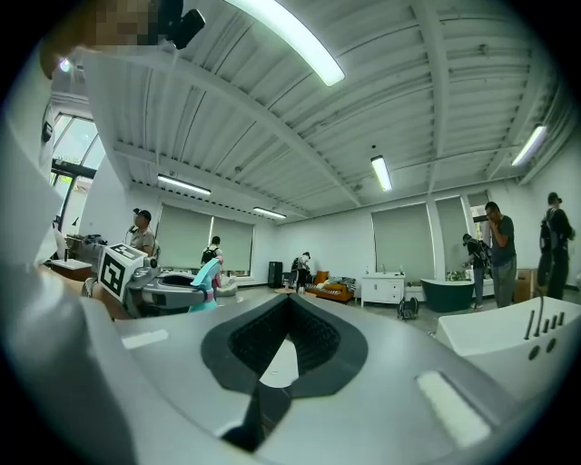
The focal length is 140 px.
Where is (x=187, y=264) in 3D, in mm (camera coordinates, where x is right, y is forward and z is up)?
(-3447, 3881, -1220)

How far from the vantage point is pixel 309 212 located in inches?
194.51

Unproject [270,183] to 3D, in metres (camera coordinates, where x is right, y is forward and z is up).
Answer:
(-0.462, 3.123, 1.068)

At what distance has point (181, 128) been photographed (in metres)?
1.44

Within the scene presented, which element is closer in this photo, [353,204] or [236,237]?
[353,204]

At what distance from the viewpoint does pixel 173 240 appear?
368.9cm

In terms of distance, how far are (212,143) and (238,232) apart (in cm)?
383.8

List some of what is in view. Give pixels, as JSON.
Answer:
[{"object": "bottle", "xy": [206, 280]}]

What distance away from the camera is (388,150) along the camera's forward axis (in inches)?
72.62

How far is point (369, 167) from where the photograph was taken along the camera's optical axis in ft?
7.73

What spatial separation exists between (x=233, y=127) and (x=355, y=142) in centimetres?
182.1

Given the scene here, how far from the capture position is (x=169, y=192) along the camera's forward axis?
3.41 meters

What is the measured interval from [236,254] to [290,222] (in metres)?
2.58

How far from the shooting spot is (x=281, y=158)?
2303 mm

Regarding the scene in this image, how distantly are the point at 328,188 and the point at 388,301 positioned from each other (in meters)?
3.09

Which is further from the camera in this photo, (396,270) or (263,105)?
(396,270)

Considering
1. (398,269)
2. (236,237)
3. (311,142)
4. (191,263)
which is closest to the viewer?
(311,142)

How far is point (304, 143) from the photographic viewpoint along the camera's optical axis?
1.84m
